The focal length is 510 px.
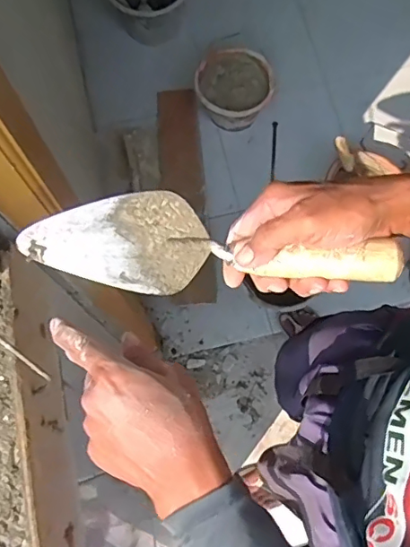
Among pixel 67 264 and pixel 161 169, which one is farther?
pixel 161 169

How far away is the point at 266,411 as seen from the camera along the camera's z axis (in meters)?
1.430

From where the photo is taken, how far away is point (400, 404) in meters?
0.404

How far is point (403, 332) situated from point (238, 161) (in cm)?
124.2

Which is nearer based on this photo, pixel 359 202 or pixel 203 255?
pixel 359 202

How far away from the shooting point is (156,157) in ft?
5.501

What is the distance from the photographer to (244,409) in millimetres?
1436

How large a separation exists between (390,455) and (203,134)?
4.601 feet

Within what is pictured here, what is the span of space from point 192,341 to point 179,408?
114.1 centimetres

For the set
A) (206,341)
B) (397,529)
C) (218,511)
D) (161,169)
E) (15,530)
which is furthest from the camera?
(161,169)

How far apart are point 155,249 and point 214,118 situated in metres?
1.293

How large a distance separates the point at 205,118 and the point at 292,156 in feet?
1.074

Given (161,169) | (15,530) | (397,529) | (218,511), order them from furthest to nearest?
(161,169)
(15,530)
(397,529)
(218,511)

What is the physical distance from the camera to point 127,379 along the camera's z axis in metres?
0.362

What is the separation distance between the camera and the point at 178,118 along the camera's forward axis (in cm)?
170.3

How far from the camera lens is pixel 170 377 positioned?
38.2 cm

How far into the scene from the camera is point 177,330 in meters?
1.494

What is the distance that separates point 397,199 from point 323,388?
305mm

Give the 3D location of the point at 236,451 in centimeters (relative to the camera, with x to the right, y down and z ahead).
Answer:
(8.9, 49.9, 142.9)

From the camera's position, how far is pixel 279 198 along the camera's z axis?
0.388 metres

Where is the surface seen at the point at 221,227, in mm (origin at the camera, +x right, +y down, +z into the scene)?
(51, -144, 1608)

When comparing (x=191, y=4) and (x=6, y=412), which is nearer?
(x=6, y=412)

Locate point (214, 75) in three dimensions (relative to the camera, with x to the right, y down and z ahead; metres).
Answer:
(0.032, -0.625, 1.634)
